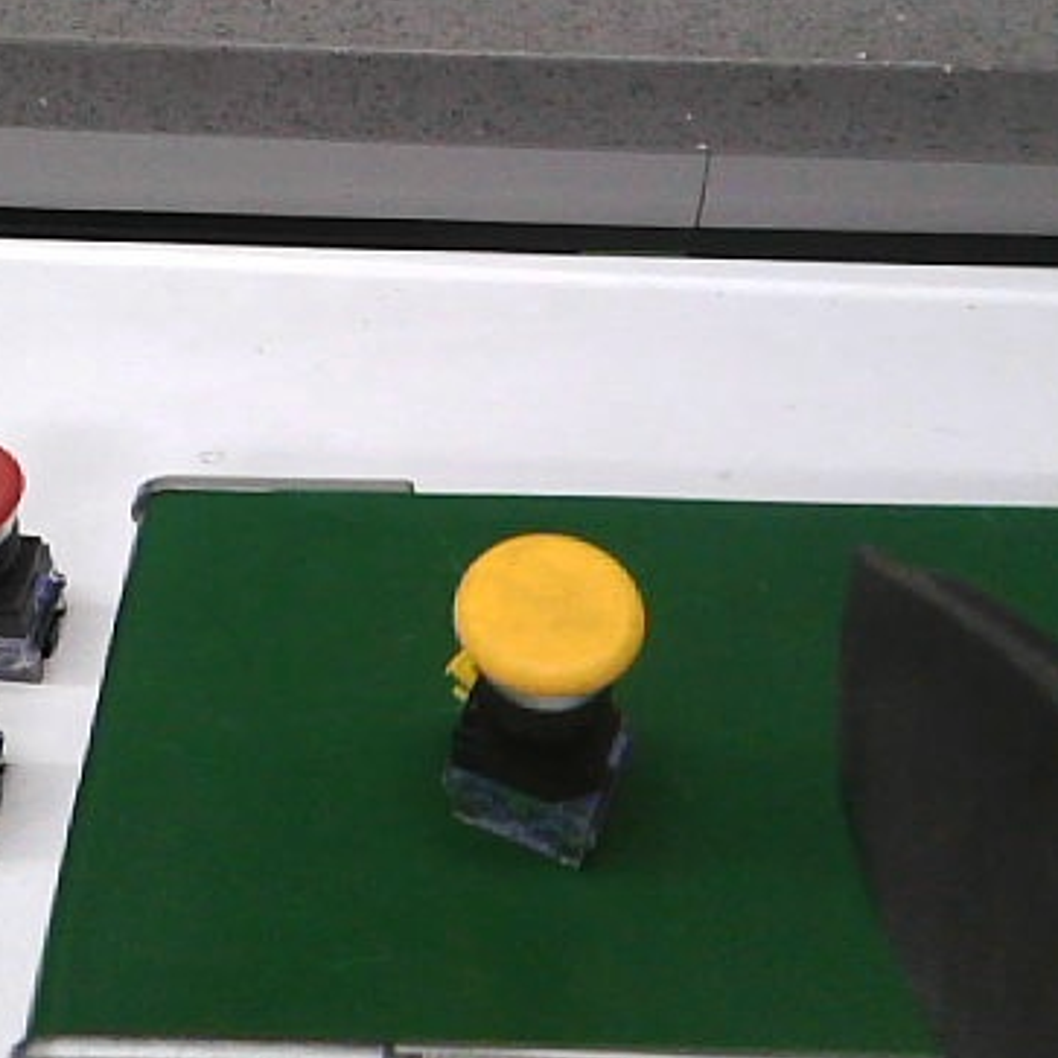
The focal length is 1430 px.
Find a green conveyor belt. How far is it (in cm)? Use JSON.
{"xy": [272, 878], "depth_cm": 32.4}
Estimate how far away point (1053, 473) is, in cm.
49.2
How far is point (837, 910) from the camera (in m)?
0.316
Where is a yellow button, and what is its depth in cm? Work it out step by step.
Position in the image: (546, 610)
Endpoints: (456, 614), (645, 614)
Apparent span = 645 - 456 = 189 px
Real span ≈ 3.9 cm
Distance from the camera = focal length · real span / apparent span = 1430 · 3.9 / 189 = 29.5 cm
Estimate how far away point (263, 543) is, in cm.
39.3
